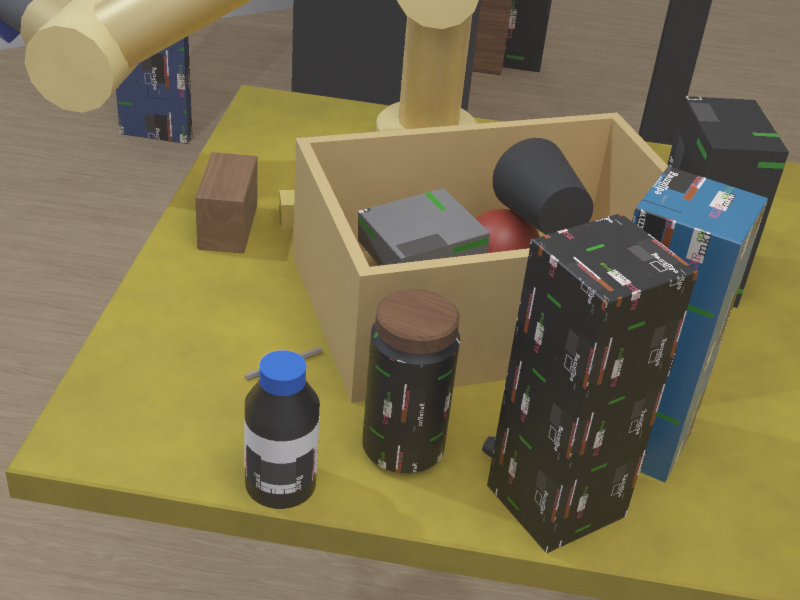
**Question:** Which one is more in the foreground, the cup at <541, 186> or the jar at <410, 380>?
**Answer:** The jar

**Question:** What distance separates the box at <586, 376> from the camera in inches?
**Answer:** Approx. 25.5 inches

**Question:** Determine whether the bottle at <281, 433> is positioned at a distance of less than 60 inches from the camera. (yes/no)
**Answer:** Yes

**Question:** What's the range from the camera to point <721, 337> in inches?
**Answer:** Approx. 30.9 inches

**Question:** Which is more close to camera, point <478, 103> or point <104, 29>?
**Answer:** Point <104, 29>

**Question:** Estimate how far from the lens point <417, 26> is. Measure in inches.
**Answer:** Approx. 41.7 inches

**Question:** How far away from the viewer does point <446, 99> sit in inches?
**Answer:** Approx. 43.3 inches

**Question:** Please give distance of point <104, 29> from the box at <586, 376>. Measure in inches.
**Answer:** Approx. 22.2 inches

